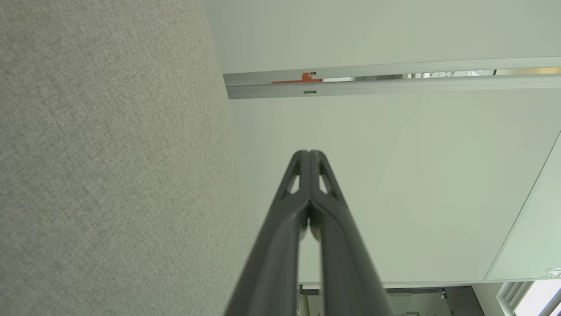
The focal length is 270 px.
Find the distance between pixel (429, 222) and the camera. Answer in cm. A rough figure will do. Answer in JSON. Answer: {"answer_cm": 98}
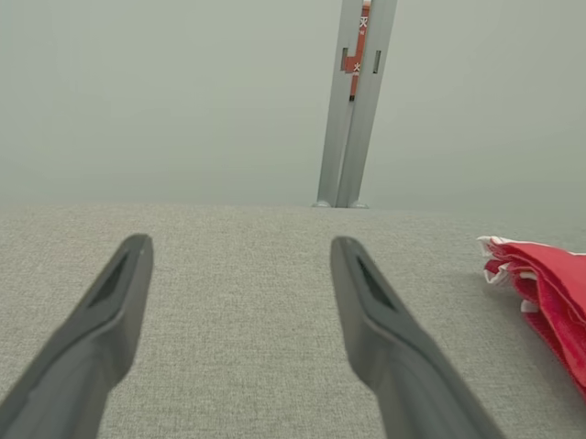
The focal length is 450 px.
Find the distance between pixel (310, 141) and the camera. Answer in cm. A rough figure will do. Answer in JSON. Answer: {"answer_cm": 78}
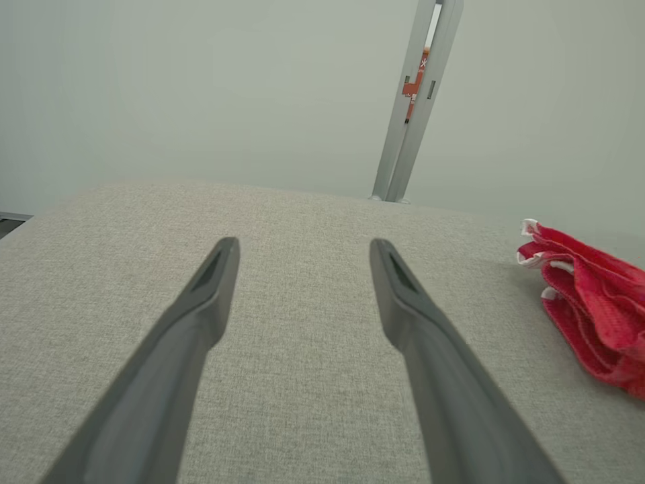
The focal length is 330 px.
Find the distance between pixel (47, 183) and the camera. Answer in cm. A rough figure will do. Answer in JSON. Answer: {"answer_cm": 74}
